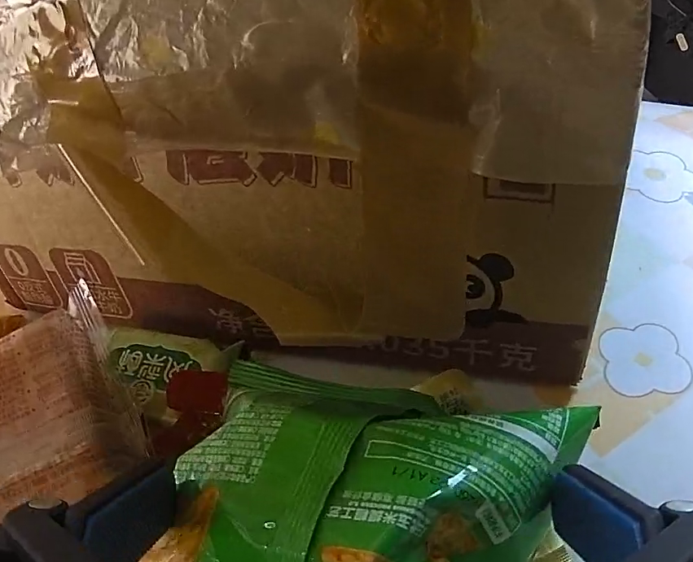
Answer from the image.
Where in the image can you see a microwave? I can't tell, because I don't see any microwave.
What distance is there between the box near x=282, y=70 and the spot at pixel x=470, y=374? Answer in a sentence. In the real scene, the box near x=282, y=70 and the spot at pixel x=470, y=374 are separated by 130 mm, point to point.
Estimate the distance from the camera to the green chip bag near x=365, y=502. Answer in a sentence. The camera depth at the green chip bag near x=365, y=502 is 112 mm.
